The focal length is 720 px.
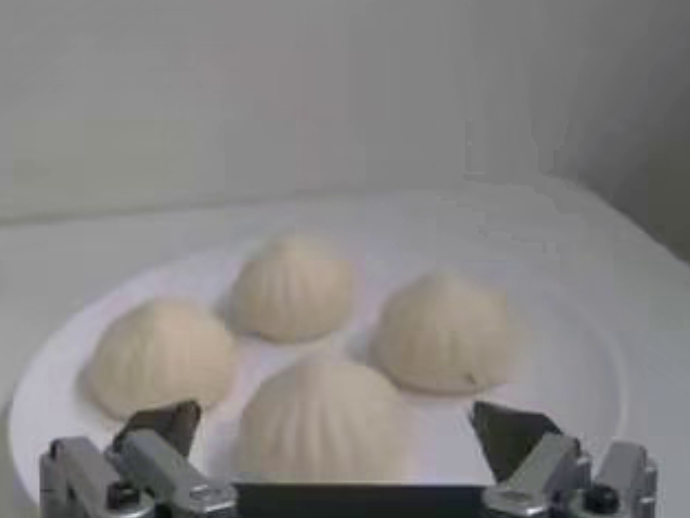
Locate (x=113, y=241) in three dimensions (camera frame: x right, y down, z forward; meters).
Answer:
(-0.199, -0.015, 0.608)

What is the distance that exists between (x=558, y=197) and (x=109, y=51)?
43.3cm

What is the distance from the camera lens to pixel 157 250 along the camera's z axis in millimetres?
594

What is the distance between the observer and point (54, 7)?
1.927ft

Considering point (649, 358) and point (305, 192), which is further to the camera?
point (305, 192)

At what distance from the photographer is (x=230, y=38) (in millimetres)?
614

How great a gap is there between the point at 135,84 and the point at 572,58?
389 millimetres

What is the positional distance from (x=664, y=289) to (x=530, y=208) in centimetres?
16.9

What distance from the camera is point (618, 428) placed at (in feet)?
1.13

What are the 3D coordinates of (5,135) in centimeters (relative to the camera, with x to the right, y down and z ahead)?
(-30.6, -11.1, 62.9)

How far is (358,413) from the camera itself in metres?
0.31

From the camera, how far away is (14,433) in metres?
0.34

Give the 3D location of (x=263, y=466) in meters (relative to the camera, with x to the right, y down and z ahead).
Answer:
(-0.035, 0.088, 0.306)

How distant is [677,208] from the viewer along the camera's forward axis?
733 mm

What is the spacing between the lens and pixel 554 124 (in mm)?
679

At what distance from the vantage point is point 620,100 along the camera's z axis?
26.61 inches

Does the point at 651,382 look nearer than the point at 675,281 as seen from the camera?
Yes

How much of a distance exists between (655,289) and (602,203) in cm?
16.7

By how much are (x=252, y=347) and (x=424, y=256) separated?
18.7cm

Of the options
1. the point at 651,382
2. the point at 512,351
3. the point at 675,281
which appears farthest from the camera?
the point at 675,281

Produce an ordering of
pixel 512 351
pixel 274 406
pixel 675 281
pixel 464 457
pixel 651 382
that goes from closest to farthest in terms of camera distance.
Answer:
1. pixel 274 406
2. pixel 464 457
3. pixel 512 351
4. pixel 651 382
5. pixel 675 281

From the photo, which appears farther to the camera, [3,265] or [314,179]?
[314,179]

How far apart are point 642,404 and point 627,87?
363mm
